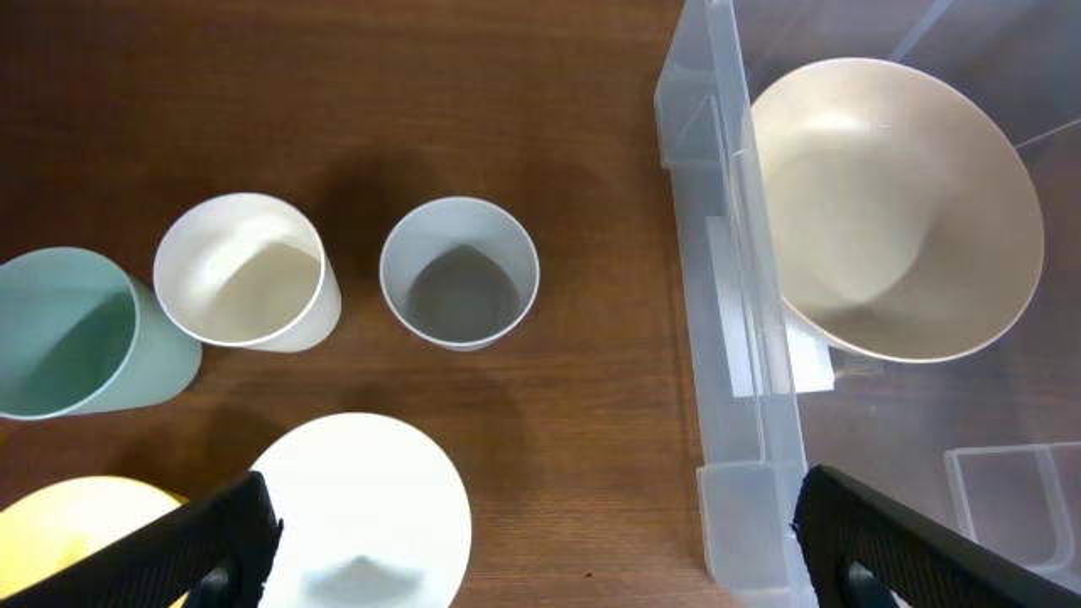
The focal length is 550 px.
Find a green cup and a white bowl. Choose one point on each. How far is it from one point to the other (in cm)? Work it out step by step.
Green cup: at (98, 355), depth: about 30.9 cm
White bowl: at (906, 220), depth: about 37.4 cm
Offset across the image: about 51.1 cm
Depth offset = 37.4 - 30.9 = 6.5 cm
Total distance = sqrt(offset across the image^2 + depth offset^2) = sqrt(51.1^2 + 6.5^2) = 51.5 cm
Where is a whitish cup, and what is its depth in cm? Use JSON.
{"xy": [245, 286], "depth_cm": 32.2}
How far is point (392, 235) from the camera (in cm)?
26.9
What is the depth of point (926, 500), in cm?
35.2
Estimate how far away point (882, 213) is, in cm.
37.8
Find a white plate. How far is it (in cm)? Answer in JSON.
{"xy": [369, 499], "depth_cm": 31.1}
